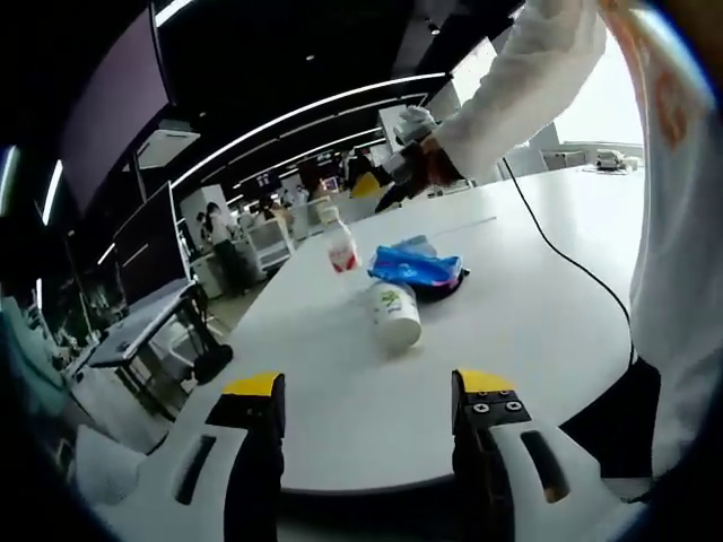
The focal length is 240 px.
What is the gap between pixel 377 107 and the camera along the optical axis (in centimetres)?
489.7

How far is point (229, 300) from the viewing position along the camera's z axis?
3.393 metres

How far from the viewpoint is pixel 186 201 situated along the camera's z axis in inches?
138.39

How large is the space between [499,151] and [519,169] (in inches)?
57.59

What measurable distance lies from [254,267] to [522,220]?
141.83 inches

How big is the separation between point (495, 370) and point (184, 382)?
62.77 inches

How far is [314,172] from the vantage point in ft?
11.034

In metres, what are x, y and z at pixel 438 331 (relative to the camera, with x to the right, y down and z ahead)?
(0.092, 0.083, 0.295)

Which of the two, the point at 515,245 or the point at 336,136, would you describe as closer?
the point at 515,245

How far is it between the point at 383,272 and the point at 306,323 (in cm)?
18.8

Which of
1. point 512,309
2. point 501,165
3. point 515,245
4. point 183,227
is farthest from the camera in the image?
point 183,227

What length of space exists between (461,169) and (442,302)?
0.201m

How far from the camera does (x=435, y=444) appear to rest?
0.156 meters

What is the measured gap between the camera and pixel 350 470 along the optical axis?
5.98 inches

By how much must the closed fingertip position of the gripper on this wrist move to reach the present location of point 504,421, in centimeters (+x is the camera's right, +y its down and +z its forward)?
(5.1, 0.4, -6.3)

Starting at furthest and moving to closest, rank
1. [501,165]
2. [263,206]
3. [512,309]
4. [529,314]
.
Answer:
[263,206] > [501,165] > [512,309] > [529,314]

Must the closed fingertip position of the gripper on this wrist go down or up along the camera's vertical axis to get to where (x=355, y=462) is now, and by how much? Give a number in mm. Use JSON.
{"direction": "down", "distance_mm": 122}

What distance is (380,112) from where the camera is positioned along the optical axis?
490.6 cm

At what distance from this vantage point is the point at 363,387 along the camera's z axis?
247 mm

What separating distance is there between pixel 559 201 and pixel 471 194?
481 mm

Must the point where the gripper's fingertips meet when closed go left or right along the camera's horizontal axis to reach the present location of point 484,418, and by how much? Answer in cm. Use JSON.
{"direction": "right", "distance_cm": 4.4}

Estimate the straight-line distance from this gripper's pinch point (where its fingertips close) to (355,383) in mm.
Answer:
158

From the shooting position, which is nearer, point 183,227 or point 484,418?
point 484,418

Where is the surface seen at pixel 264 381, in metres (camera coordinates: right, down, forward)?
(-0.048, 0.053, 0.095)

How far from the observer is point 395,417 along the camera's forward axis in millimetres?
197

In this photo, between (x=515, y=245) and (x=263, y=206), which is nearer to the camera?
(x=515, y=245)

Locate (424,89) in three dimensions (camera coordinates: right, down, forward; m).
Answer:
(1.344, -4.311, 4.469)
